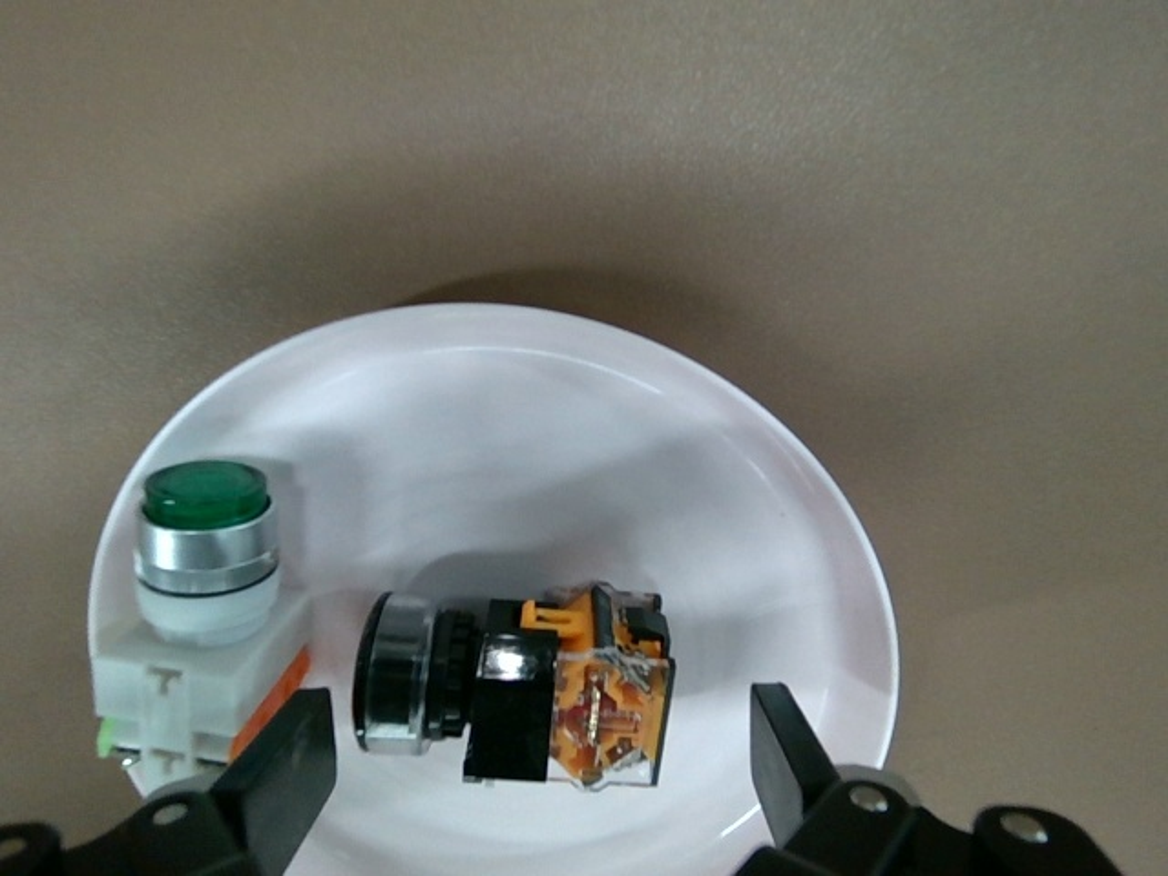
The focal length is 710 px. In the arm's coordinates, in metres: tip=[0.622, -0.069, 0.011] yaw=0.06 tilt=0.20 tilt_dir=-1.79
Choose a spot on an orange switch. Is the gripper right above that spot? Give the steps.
Orange switch: pixel (521, 703)
Spot straight below the gripper: (541, 697)
Offset right in the picture ≈ -0.003 m
Offset up in the picture ≈ 0.006 m
Picture right, in the arm's axes = (cos(yaw), sin(yaw)) = (cos(0.06), sin(0.06)) = (0.998, 0.060)
Picture up, in the arm's axes = (-sin(yaw), cos(yaw)) = (-0.060, 0.998)
Move = offset right × picture right + offset up × picture up = -0.003 × (0.998, 0.060) + 0.006 × (-0.060, 0.998) = (-0.003, 0.006) m
Goal = tip + move = (0.622, -0.069) + (-0.003, 0.006) = (0.619, -0.063) m
Length of the move = √((-0.003)² + 0.006²) = 0.007 m
Lined up (within 0.02 m)? 0.007 < 0.02, so yes
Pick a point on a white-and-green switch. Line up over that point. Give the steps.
White-and-green switch: pixel (198, 603)
Spot straight below the gripper: (541, 697)
Offset right in the picture ≈ -0.068 m
Offset up in the picture ≈ 0.031 m
Picture right, in the arm's axes = (cos(yaw), sin(yaw)) = (cos(0.06), sin(0.06)) = (0.998, 0.060)
Picture up, in the arm's axes = (-sin(yaw), cos(yaw)) = (-0.060, 0.998)
Move = offset right × picture right + offset up × picture up = -0.068 × (0.998, 0.060) + 0.031 × (-0.060, 0.998) = (-0.070, 0.027) m
Goal = tip + move = (0.622, -0.069) + (-0.070, 0.027) = (0.552, -0.042) m
Length of the move = √((-0.070)² + 0.027²) = 0.075 m
Lined up already (within 0.02 m)? 0.075 ≥ 0.02, so no
